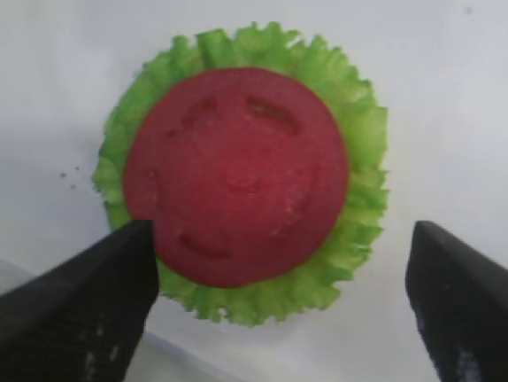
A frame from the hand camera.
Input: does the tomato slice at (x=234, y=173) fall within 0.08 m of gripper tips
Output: yep
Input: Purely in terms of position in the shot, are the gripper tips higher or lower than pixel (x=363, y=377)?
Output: higher
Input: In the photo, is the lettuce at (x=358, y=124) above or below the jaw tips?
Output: above
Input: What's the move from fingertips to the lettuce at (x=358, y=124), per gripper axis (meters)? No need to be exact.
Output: 0.03 m to the right, then 0.02 m up, then 0.05 m forward
